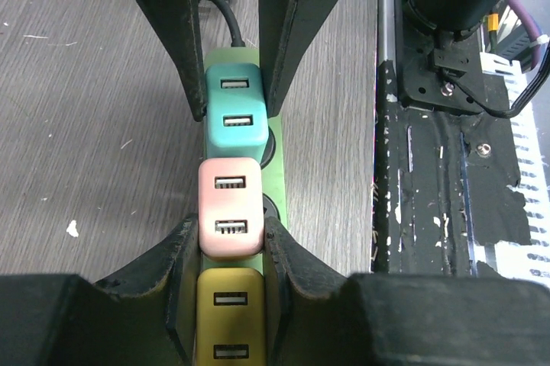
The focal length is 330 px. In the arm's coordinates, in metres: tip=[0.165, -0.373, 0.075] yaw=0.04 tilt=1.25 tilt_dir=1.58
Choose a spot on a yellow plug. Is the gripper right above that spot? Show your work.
Yellow plug: pixel (231, 341)
Going straight down, the gripper lands at: (229, 224)
Error right in the image ~ -0.001 m
Error up in the image ~ -0.047 m
Image right, in the arm's axes = (cos(yaw), sin(yaw)) = (cos(0.04), sin(0.04)) = (0.999, 0.040)
Image up, in the arm's axes = (-sin(yaw), cos(yaw)) = (-0.040, 0.999)
Move = error right * image right + error up * image up = -0.001 * (0.999, 0.040) + (-0.047) * (-0.040, 0.999) = (0.001, -0.047) m
Target = tip + move = (0.165, -0.373) + (0.001, -0.047) = (0.166, -0.420) m
Length of the move = sqrt(0.001**2 + (-0.047)**2) = 0.047 m
Lined up (within 0.02 m)? 0.047 >= 0.02, so no
